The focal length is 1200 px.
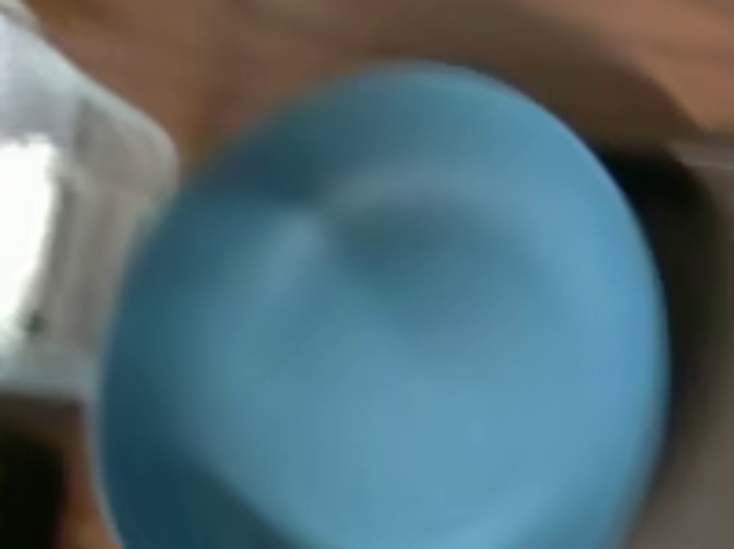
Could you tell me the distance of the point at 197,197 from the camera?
439 millimetres

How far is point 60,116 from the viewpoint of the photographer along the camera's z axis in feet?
1.442

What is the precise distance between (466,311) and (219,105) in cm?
14.7

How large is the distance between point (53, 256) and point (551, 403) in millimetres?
180

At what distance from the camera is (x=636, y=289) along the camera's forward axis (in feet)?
1.157

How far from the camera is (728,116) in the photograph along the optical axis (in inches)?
15.55

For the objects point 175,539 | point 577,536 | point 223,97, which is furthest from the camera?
point 223,97

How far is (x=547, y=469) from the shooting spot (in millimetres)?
388

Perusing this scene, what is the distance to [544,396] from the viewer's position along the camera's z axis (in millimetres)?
397

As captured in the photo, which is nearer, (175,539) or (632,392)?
(632,392)

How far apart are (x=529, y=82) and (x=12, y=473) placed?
9.86 inches

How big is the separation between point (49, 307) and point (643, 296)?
211 millimetres

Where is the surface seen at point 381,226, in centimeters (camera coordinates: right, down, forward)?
(0.7, -1.7, 44.5)

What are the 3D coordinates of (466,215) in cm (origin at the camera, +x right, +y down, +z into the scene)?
(3.7, -2.1, 43.0)

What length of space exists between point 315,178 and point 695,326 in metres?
0.147

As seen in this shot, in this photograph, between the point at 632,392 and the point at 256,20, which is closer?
the point at 632,392

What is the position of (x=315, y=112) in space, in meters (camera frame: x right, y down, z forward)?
(-0.015, -0.055, 0.428)

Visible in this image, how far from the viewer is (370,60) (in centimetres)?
47.3

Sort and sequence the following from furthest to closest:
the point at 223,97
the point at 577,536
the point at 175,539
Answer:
the point at 223,97
the point at 175,539
the point at 577,536

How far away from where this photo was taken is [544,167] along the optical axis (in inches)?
15.48

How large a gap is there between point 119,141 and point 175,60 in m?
0.067

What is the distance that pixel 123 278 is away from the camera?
43.7 centimetres

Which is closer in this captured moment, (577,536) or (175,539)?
(577,536)
